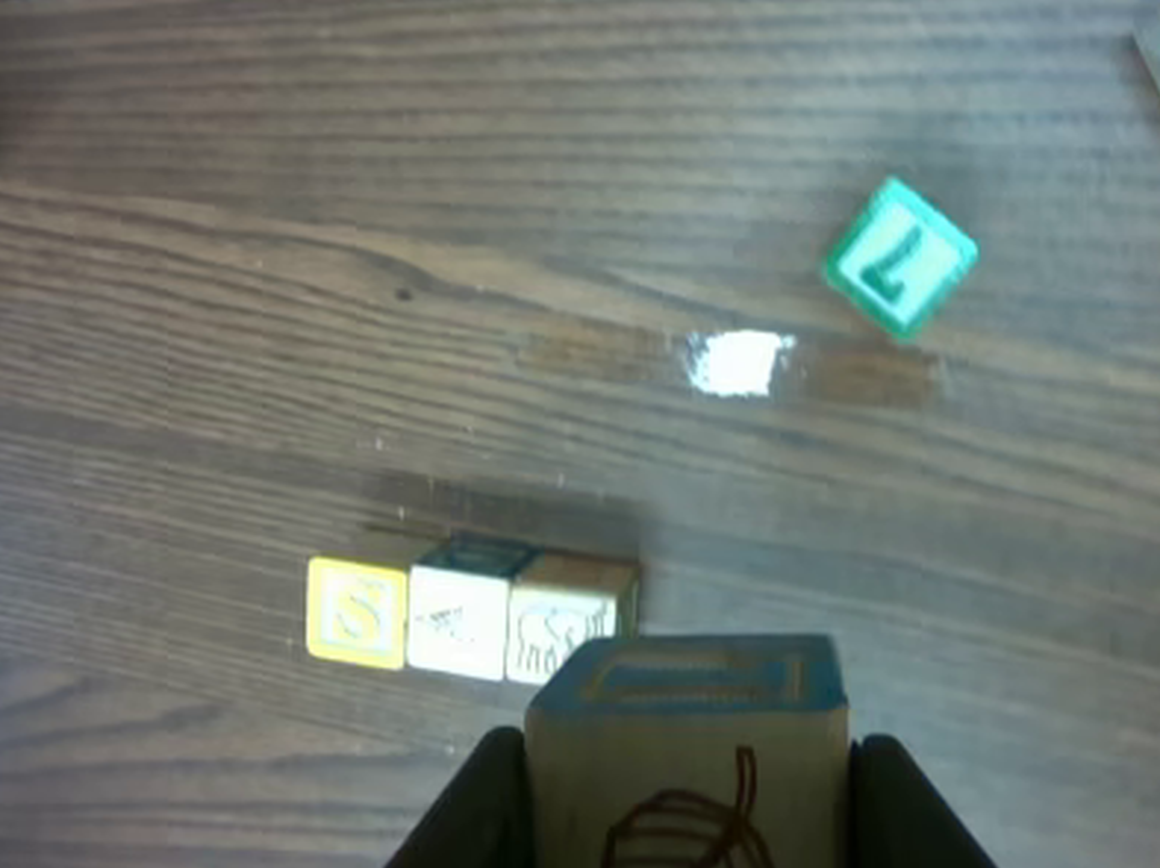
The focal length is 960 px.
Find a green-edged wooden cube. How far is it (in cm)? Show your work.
Position in the image: (899, 260)
Edge pixels: (861, 306), (938, 213)
Size in pixels = sqrt((938 - 861)^2 + (306 - 213)^2) = 121 px
Actual size: about 2.9 cm
Depth = focal length * actual size / size in pixels = 960 * 2.9 / 121 = 23.0 cm
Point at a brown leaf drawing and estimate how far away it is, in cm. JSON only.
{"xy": [684, 848], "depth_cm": 8.2}
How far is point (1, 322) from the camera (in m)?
0.308
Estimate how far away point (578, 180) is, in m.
0.273
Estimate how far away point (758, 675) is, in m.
0.092
